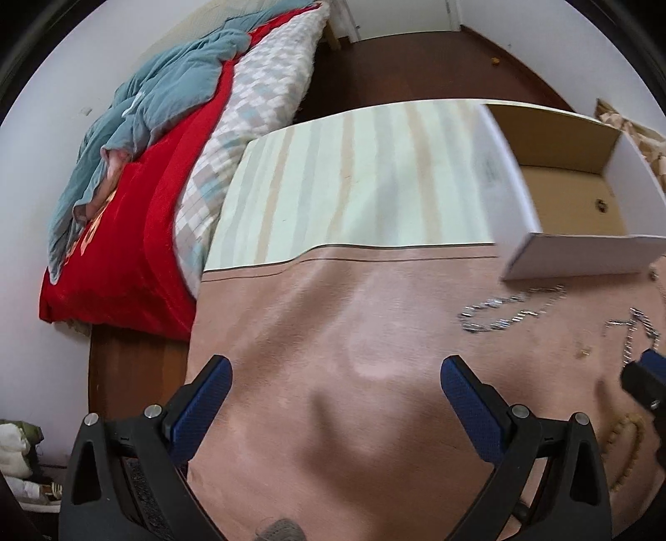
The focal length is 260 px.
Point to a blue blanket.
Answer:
[158,91]

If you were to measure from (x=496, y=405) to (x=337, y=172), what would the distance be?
0.24 m

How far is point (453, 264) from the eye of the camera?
0.583 feet

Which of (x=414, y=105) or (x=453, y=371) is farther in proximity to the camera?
(x=414, y=105)

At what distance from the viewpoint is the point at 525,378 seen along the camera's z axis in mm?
133

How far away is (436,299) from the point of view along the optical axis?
174mm

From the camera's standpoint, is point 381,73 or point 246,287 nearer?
point 246,287

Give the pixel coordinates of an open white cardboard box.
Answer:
[583,187]

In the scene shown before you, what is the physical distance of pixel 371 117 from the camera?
0.26 metres

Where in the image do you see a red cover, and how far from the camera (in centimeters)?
[124,232], 27.1 centimeters

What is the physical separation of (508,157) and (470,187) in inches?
3.20

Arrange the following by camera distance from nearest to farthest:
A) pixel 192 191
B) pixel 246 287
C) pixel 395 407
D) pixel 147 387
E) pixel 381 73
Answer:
pixel 395 407
pixel 246 287
pixel 192 191
pixel 147 387
pixel 381 73

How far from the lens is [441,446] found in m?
0.14

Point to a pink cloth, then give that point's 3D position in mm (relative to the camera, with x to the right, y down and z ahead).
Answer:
[333,333], at (-1, 38, 189)

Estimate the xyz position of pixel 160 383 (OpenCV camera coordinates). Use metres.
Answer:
(-0.706, 0.407, 0.797)

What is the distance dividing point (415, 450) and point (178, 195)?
14.12 inches

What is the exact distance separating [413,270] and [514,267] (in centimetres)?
7.6

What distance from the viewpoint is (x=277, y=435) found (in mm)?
174

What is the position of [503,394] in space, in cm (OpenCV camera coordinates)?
(11.6, 7.7, 13.5)

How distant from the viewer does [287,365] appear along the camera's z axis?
0.19 metres

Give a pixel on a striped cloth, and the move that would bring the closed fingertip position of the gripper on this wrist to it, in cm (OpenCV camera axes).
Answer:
[366, 178], offset (3.0, -13.3, 9.6)

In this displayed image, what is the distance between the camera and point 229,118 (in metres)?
0.34

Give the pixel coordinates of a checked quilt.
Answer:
[258,91]
